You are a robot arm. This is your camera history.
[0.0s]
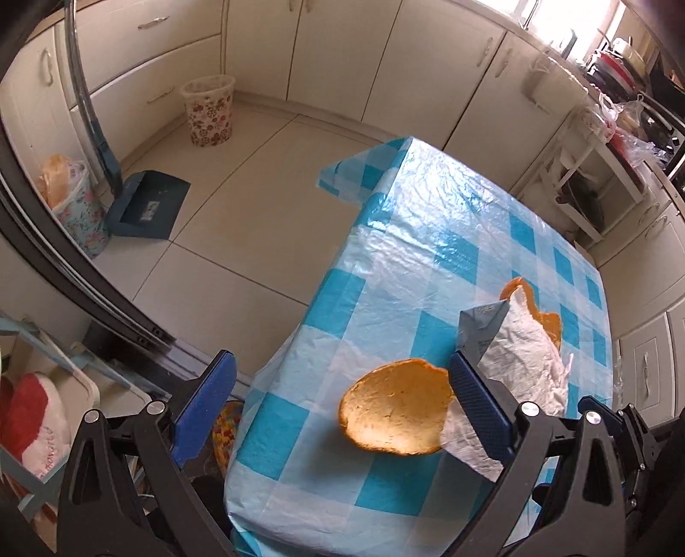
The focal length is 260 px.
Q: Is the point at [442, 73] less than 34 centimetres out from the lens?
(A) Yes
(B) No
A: B
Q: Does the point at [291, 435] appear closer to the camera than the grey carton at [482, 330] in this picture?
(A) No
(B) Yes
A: B
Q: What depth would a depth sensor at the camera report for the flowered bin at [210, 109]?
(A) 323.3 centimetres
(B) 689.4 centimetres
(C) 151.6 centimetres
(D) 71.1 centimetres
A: D
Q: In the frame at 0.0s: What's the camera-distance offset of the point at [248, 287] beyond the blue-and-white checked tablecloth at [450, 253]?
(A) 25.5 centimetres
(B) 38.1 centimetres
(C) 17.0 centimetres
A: B
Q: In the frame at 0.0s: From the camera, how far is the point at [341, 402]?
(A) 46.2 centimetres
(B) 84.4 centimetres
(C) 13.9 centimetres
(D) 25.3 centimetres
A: C
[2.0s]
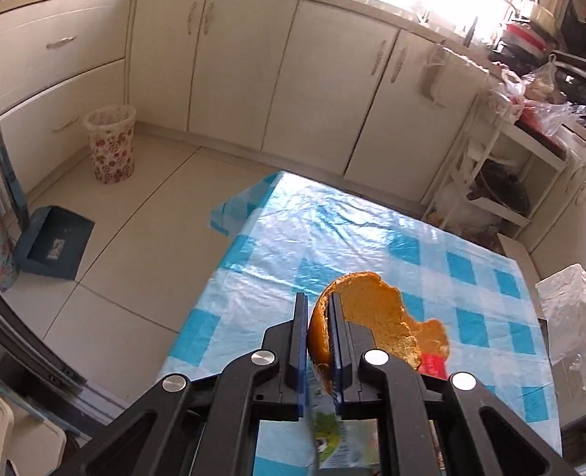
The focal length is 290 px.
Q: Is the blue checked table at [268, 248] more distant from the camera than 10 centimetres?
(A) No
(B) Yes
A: B
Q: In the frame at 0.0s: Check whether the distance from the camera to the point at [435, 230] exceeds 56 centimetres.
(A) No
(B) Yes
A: A
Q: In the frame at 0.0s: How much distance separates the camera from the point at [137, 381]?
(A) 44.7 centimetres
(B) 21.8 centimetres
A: A
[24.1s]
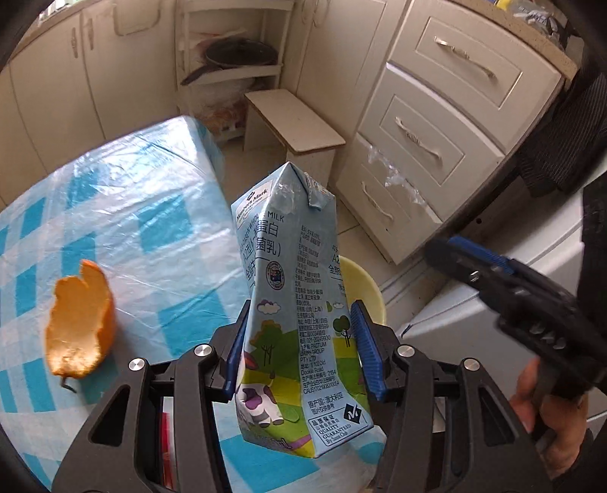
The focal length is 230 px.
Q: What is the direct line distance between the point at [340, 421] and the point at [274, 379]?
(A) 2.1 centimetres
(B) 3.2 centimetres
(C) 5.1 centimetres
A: B
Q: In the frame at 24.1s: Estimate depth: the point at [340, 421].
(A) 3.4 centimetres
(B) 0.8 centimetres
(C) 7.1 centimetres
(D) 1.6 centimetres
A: C
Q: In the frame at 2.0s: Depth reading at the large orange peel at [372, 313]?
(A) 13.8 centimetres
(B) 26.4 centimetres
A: A
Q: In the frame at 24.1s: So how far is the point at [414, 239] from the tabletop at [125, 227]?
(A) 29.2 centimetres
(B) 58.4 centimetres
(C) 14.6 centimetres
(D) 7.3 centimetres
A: B
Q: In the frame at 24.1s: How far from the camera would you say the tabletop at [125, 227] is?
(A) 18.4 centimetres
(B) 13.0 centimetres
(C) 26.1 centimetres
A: A
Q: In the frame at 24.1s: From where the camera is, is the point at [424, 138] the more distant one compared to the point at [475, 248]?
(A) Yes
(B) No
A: A
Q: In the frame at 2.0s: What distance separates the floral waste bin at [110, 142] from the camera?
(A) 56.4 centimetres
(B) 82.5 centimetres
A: B
